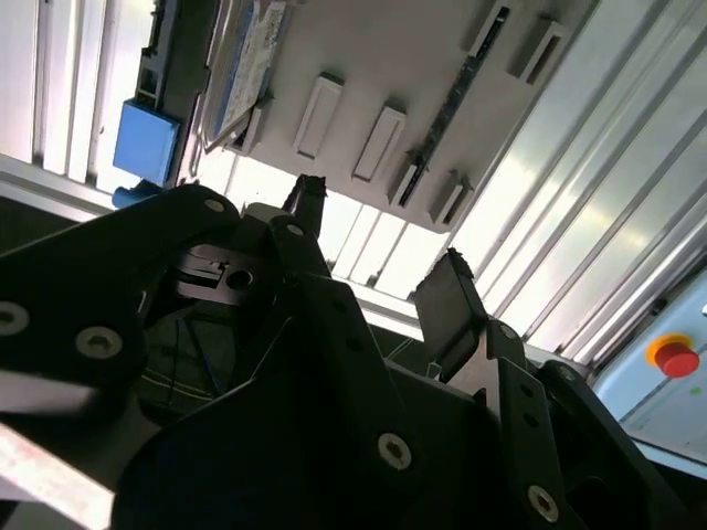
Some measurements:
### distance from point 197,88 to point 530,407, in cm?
14.7 cm

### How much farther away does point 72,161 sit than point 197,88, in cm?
17.6 cm

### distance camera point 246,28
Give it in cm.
18.1 cm

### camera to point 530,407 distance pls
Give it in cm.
8.8 cm

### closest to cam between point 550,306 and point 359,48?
point 359,48

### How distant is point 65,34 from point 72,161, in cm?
9.0 cm

